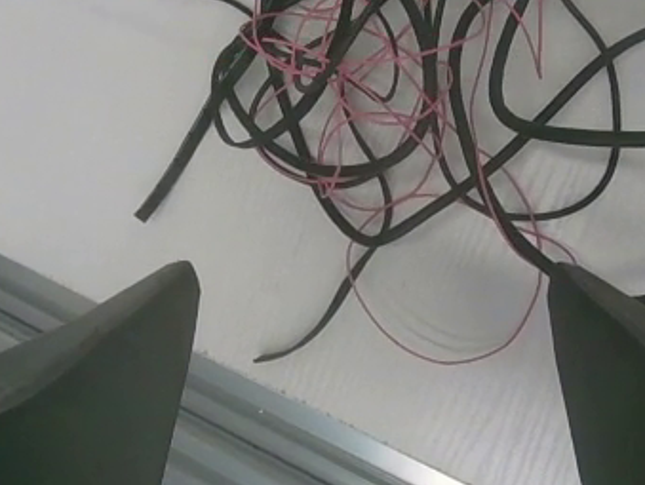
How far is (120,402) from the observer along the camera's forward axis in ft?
0.36

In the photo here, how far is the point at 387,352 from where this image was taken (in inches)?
13.44

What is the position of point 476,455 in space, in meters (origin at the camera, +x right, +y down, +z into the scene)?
(0.068, 0.093, 0.327)

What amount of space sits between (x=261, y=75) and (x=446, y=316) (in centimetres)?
14.6

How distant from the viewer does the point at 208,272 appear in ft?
1.23

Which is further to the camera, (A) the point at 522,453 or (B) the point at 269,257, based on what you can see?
(B) the point at 269,257

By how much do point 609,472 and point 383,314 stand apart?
9.09 inches

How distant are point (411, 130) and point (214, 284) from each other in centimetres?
12.5

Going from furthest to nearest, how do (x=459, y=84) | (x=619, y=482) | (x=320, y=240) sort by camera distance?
(x=320, y=240), (x=459, y=84), (x=619, y=482)

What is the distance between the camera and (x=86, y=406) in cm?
9.8

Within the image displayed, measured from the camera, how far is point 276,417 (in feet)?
1.19

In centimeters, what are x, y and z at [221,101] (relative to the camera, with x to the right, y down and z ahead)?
(-4.9, -7.0, 36.7)

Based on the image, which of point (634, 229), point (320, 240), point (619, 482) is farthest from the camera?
point (320, 240)

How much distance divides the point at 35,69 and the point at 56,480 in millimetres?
369

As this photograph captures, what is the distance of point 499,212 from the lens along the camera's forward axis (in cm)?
31.4

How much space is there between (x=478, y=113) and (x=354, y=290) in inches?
3.87

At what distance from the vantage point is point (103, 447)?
0.340 ft

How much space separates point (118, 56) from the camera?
0.39m

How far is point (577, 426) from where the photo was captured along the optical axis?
0.427ft

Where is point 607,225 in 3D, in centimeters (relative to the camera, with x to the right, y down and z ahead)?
(12.0, -0.7, 30.5)

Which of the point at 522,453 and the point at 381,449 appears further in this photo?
the point at 381,449

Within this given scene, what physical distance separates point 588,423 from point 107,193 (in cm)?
32.2

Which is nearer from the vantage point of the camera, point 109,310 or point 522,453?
point 109,310
